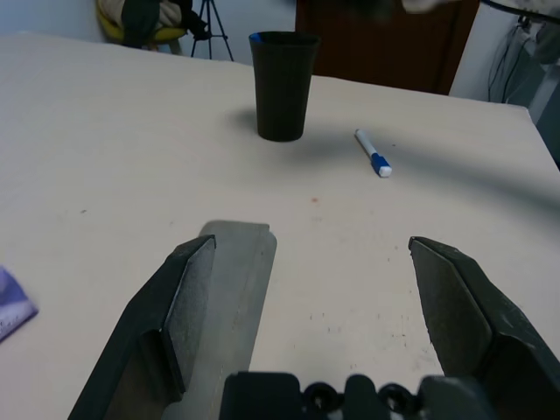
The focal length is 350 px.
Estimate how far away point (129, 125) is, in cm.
45.8
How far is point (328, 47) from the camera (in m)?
1.96
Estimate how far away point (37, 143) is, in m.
0.41
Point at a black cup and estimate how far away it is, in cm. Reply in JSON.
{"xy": [283, 54], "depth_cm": 36.1}
